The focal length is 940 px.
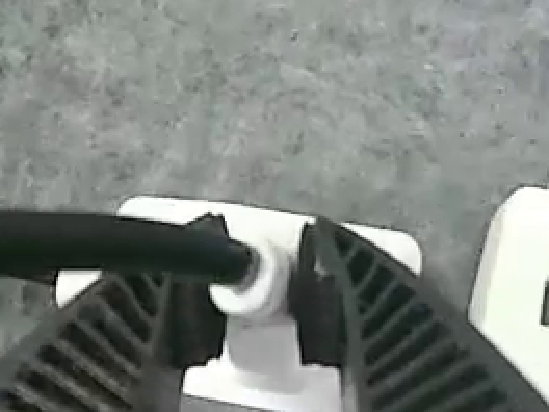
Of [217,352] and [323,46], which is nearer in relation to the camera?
[217,352]

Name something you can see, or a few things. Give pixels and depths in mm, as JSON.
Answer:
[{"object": "white two-prong plug", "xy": [250, 284], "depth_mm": 121}, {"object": "white socket block", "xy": [269, 381], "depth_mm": 139}]

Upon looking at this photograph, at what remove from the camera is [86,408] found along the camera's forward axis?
0.320 feet

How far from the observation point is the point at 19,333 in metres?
0.15

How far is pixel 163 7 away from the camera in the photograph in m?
0.15

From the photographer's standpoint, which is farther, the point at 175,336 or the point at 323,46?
the point at 323,46

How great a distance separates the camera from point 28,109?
15.6 centimetres

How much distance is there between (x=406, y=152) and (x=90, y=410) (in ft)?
0.23

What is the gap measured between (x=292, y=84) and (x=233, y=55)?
0.01 m

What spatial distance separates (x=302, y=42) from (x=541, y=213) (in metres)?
0.05

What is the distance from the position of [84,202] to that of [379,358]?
0.06m

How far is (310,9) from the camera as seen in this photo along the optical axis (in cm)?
15.2

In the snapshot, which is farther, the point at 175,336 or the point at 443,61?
the point at 443,61

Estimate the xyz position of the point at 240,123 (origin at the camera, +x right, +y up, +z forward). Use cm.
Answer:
(-0.6, 1.3, 15.2)

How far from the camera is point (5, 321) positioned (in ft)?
0.51

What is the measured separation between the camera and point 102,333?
109 millimetres

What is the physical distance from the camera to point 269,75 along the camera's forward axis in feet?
0.50

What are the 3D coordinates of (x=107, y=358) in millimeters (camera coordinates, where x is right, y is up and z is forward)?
(-18, -16, 104)
